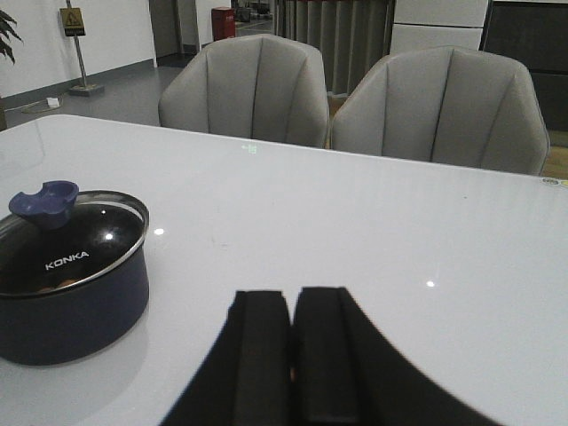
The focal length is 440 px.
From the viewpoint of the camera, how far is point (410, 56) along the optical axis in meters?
1.081

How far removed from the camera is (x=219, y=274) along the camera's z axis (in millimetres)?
532

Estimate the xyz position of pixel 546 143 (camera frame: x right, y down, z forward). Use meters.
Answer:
(0.532, -0.120, 0.886)

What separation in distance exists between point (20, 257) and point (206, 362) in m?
0.385

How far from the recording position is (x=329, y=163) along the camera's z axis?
32.90 inches

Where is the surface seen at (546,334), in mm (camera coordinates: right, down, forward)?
(269, 133, 448)

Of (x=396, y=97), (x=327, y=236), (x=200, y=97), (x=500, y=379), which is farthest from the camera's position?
(x=200, y=97)

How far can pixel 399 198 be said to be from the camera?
71.0 centimetres

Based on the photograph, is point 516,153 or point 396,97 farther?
point 396,97

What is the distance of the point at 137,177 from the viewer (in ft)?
2.566

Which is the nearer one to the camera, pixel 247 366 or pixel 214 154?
pixel 247 366

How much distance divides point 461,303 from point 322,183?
1.098 ft

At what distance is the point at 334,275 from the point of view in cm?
53.2

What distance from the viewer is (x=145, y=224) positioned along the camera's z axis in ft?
1.519

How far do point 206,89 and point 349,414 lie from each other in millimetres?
1220

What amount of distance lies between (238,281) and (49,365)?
206 millimetres

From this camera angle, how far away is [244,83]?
1.222 meters

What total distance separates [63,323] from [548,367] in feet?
1.454

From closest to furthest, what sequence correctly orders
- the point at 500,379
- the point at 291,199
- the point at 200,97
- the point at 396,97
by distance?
the point at 500,379
the point at 291,199
the point at 396,97
the point at 200,97

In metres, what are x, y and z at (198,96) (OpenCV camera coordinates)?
(-0.231, -0.296, 1.215)

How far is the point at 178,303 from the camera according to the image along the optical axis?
1.597 ft

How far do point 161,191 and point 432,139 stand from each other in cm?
69.2

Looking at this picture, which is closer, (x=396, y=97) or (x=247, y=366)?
(x=247, y=366)
